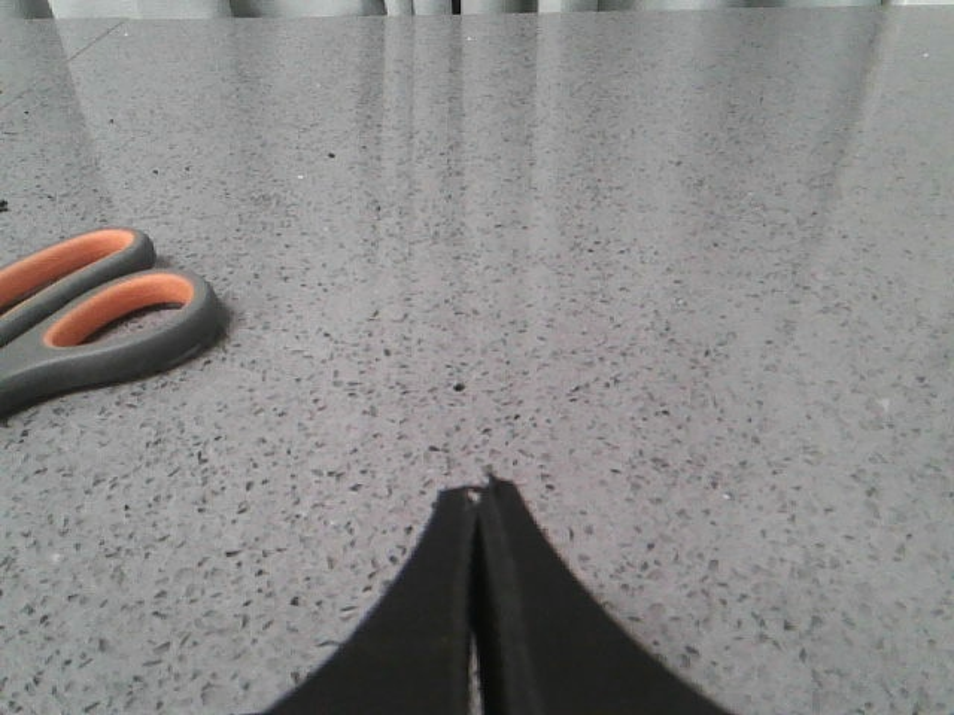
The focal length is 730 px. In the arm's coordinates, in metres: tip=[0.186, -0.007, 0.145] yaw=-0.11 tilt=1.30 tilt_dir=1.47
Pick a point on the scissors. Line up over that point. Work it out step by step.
Scissors: pixel (91, 279)
Where the gripper would land: (498, 675)
Error right in the picture ~ -0.124 m
Error up in the picture ~ 0.129 m
Picture right, in the arm's axes = (cos(yaw), sin(yaw)) = (cos(-0.11), sin(-0.11)) = (0.994, -0.110)
Picture up, in the arm's axes = (-sin(yaw), cos(yaw)) = (0.110, 0.994)
Move = error right * picture right + error up * picture up = -0.124 * (0.994, -0.110) + 0.129 * (0.110, 0.994) = (-0.109, 0.142) m
Goal = tip + move = (0.186, -0.007) + (-0.109, 0.142) = (0.077, 0.135) m
Distance to move = sqrt((-0.109)**2 + 0.142**2) = 0.179 m
Lined up already (within 0.02 m)? 0.179 >= 0.02, so no
